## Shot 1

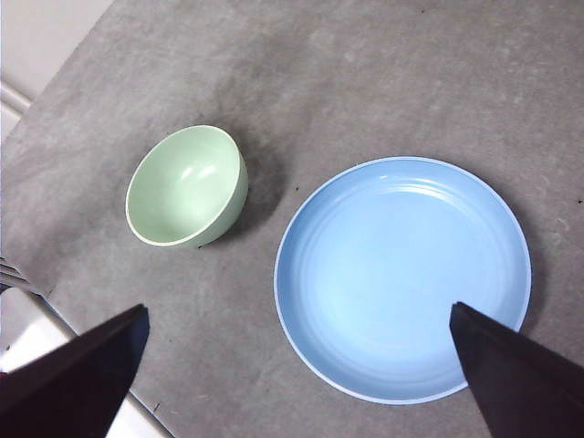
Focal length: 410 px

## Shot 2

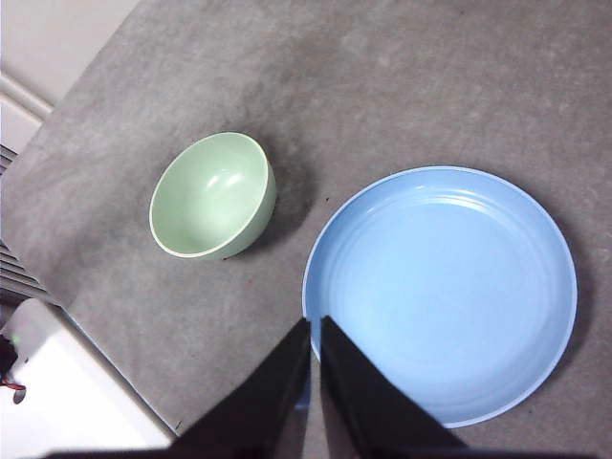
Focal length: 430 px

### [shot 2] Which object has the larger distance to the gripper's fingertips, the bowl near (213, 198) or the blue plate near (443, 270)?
bowl

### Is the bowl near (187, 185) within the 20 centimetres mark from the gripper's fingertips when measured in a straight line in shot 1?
No

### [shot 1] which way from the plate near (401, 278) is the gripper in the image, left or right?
left

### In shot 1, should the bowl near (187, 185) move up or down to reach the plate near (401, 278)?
down

